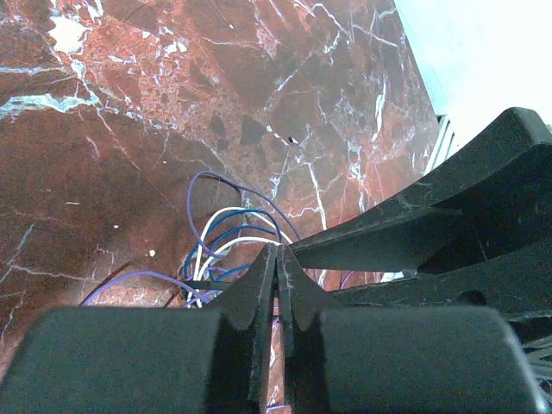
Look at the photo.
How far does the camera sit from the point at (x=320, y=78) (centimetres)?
Maybe 34.3 cm.

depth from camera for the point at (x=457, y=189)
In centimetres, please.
Around 13.1 cm.

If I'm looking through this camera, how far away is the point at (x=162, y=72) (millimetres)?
I'd say 210 mm.

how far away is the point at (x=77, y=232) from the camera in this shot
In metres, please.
0.163 m.

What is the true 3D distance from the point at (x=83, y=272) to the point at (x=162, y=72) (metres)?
Around 0.128 m.

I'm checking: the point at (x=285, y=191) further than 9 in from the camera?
Yes

